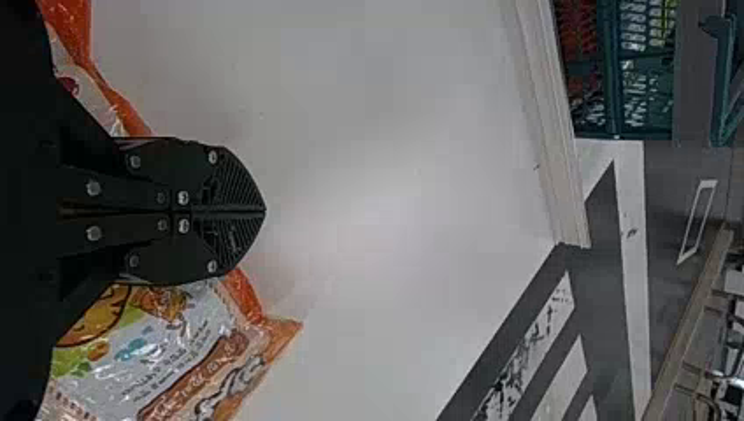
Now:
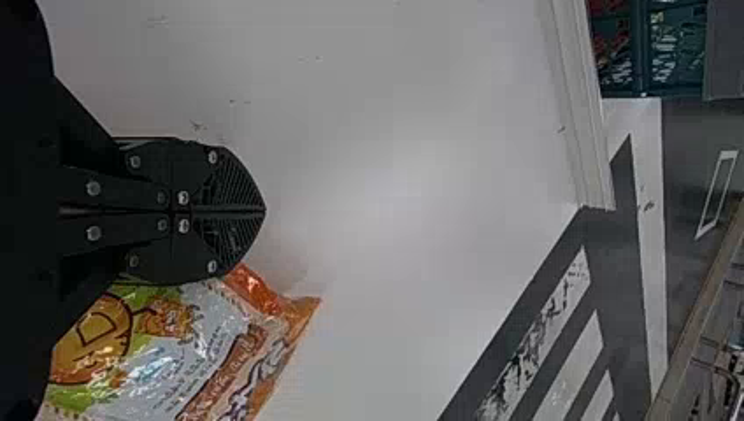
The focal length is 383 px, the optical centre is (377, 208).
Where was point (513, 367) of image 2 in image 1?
[495, 393]
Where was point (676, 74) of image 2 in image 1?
[648, 120]
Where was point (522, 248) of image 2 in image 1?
[495, 286]
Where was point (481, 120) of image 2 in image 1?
[453, 159]
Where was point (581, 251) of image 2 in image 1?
[565, 277]
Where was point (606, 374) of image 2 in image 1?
[590, 400]
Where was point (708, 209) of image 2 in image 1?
[688, 237]
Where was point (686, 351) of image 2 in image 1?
[669, 378]
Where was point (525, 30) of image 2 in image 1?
[499, 71]
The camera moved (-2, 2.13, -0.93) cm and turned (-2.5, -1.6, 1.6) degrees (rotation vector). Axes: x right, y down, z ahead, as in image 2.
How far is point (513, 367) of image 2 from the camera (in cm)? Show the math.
Same point in image 1: (495, 393)
Lens distortion: small
Corrected for the turn = (495, 393) rotated by (2.5, 1.6, -1.6) degrees = (509, 371)
Shift in x = 509 − 513 = -4 px, too small to triangulate
Depth by eye ≈ 219.8 cm
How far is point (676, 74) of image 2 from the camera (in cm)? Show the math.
Same point in image 1: (648, 120)
Lens distortion: small
Corrected for the turn = (648, 120) rotated by (2.5, 1.6, -1.6) degrees = (665, 92)
Shift in y = 92 − 74 = 18 px
Pixels from centre = 92 − 208 = -116 px
Depth = (focal length × move down − pixels from centre × move ahead) / shift = (383 × 2.13 − (-116) × (-0.93)) / 18 = (815.79 − 107.88) / 18 = 707.91 / 18 = 39.3 cm
